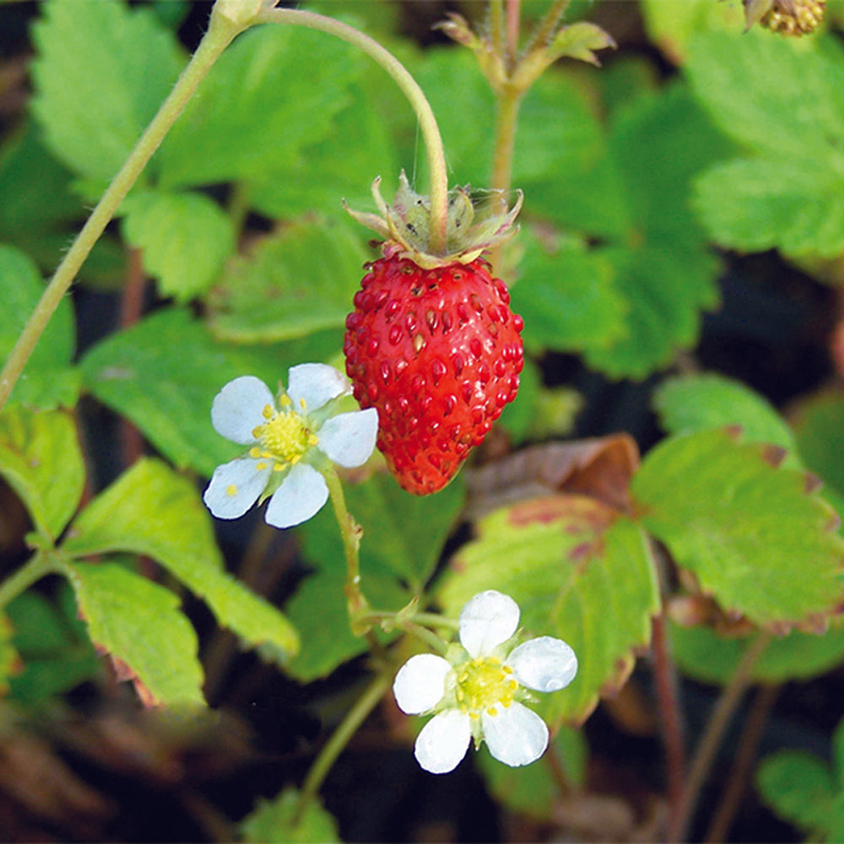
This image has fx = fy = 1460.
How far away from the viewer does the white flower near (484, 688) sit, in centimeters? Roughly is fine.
11cm
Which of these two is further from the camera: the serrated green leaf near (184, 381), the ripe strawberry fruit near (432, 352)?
the serrated green leaf
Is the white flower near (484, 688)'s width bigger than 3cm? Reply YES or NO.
NO
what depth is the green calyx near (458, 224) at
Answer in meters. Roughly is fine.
0.12m
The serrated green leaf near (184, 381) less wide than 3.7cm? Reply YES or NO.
YES
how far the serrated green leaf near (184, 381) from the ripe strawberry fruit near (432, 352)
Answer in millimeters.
44mm
